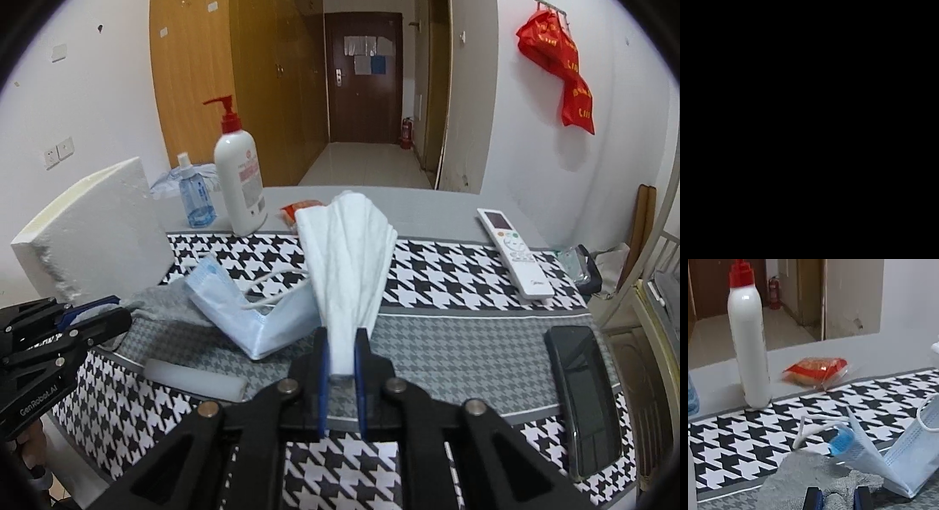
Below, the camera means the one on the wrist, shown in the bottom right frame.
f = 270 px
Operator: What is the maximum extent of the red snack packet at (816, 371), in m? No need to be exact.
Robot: It measures roughly 0.09 m.
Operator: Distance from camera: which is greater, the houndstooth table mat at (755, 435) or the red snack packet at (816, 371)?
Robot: It would be the red snack packet.
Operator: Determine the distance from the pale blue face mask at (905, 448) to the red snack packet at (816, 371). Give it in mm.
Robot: Looks like 184 mm.
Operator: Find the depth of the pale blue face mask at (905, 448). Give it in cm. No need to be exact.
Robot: Its depth is about 23 cm.
